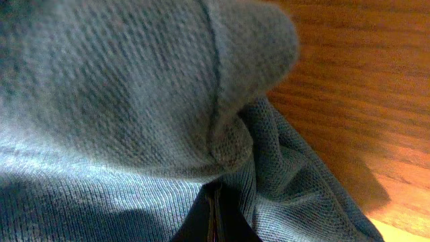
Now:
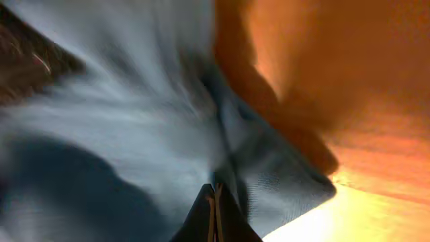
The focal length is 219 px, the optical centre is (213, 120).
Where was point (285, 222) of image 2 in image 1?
out of view
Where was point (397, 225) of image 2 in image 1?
out of view
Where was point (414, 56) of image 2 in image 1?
out of view
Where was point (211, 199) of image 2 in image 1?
on the gripper
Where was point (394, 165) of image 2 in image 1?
out of view
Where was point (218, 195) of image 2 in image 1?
on the gripper
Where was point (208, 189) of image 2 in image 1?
on the gripper
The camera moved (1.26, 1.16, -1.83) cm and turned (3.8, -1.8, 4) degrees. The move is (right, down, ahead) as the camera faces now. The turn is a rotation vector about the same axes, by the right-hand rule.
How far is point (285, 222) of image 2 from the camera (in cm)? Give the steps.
Match in image 1: out of view, so can't triangulate
Depth by eye ≈ 11.2 cm
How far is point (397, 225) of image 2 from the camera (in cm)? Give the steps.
Match in image 1: out of view, so can't triangulate
Depth by eye ≈ 9.4 cm
